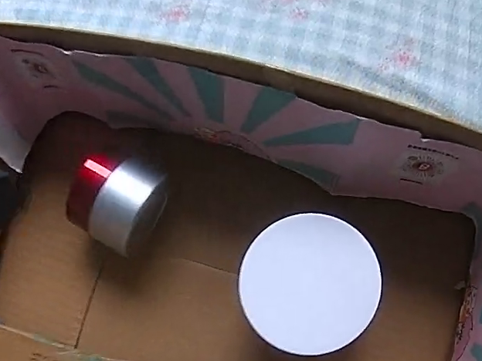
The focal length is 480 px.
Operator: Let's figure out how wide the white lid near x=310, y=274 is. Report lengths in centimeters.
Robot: 6.7 cm
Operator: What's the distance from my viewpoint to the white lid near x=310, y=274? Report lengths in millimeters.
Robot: 218 mm
